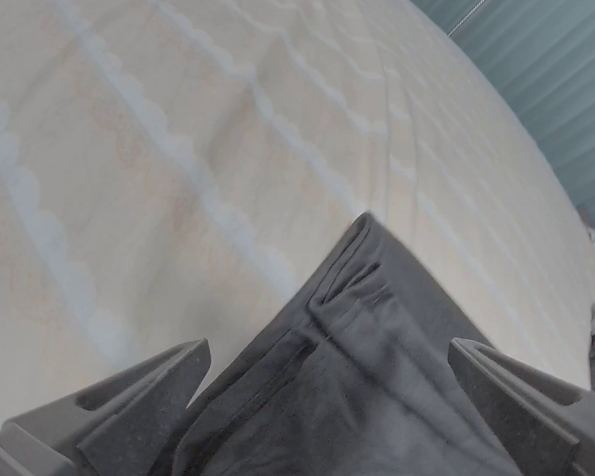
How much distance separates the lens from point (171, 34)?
0.159m

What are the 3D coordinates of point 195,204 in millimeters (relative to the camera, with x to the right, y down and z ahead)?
(-52, -16, 128)

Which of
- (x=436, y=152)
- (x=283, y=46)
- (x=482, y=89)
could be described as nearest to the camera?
(x=283, y=46)

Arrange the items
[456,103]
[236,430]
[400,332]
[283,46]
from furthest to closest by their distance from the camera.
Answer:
1. [456,103]
2. [283,46]
3. [400,332]
4. [236,430]

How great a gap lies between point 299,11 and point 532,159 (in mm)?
799

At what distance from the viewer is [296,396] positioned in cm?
10.9

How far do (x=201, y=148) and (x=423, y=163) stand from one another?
21.0cm

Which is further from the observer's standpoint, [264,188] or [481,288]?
[481,288]

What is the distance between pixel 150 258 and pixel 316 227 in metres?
0.092

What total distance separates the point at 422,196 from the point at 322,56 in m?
0.176

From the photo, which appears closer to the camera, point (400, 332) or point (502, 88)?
point (400, 332)

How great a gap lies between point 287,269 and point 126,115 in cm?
12.6

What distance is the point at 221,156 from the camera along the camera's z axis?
0.472 ft

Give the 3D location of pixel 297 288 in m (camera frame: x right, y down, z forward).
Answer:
(0.000, 0.027, 0.138)

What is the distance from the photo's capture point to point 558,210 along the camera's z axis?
551mm

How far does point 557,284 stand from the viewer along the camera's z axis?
337 millimetres

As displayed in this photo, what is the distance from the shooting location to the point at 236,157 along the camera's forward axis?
14.8cm

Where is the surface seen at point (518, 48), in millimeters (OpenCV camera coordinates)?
(1124, -972, 837)

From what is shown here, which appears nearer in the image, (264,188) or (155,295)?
(155,295)

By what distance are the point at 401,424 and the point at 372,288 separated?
0.082 m

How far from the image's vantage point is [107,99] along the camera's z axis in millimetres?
122

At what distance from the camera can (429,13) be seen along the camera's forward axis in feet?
3.259

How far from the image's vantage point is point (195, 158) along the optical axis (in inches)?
5.34
